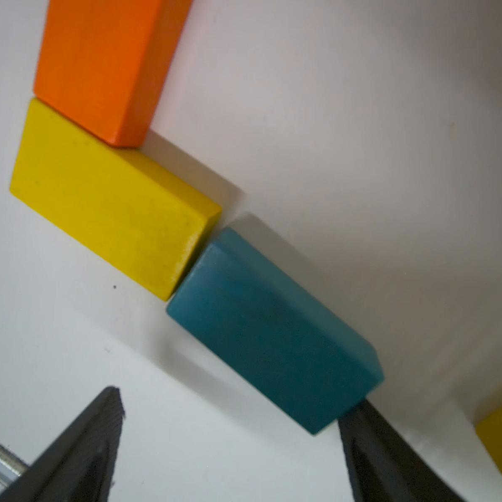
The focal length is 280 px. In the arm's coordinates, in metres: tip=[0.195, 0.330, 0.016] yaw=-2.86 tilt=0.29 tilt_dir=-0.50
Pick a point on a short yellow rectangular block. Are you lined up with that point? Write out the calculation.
Short yellow rectangular block: at (112, 203)
Going straight down, the gripper lands at: (230, 388)
Gap right in the picture ~ -0.032 m
Gap up in the picture ~ 0.065 m
Picture right, in the arm's axes = (cos(yaw), sin(yaw)) = (cos(-2.86), sin(-2.86)) = (-0.961, -0.278)
Picture up, in the arm's axes = (-sin(yaw), cos(yaw)) = (0.278, -0.961)
Move = gap right * picture right + gap up * picture up = -0.032 * (-0.961, -0.278) + 0.065 * (0.278, -0.961) = (0.049, -0.054) m
Target = tip + move = (0.195, 0.330) + (0.049, -0.054) = (0.244, 0.276) m
Length of the move = sqrt(0.049**2 + (-0.054)**2) = 0.073 m
Lined up (within 0.02 m)? 0.073 >= 0.02, so no
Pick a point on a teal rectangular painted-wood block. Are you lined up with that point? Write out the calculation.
Teal rectangular painted-wood block: at (273, 331)
Going straight down, the gripper lands at: (230, 388)
Gap right in the picture ~ 0.015 m
Gap up in the picture ~ 0.034 m
Picture right, in the arm's axes = (cos(yaw), sin(yaw)) = (cos(-2.86), sin(-2.86)) = (-0.961, -0.278)
Picture up, in the arm's axes = (-sin(yaw), cos(yaw)) = (0.278, -0.961)
Move = gap right * picture right + gap up * picture up = 0.015 * (-0.961, -0.278) + 0.034 * (0.278, -0.961) = (-0.005, -0.037) m
Target = tip + move = (0.195, 0.330) + (-0.005, -0.037) = (0.190, 0.293) m
Length of the move = sqrt((-0.005)**2 + (-0.037)**2) = 0.037 m
Lined up (within 0.02 m)? 0.037 >= 0.02, so no
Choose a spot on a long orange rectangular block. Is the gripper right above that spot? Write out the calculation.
Long orange rectangular block: at (104, 65)
Going straight down, the gripper lands at: (230, 388)
Gap right in the picture ~ -0.031 m
Gap up in the picture ~ 0.097 m
Picture right, in the arm's axes = (cos(yaw), sin(yaw)) = (cos(-2.86), sin(-2.86)) = (-0.961, -0.278)
Picture up, in the arm's axes = (-sin(yaw), cos(yaw)) = (0.278, -0.961)
Move = gap right * picture right + gap up * picture up = -0.031 * (-0.961, -0.278) + 0.097 * (0.278, -0.961) = (0.057, -0.085) m
Target = tip + move = (0.195, 0.330) + (0.057, -0.085) = (0.252, 0.245) m
Length of the move = sqrt(0.057**2 + (-0.085)**2) = 0.102 m
Lined up (within 0.02 m)? 0.102 >= 0.02, so no
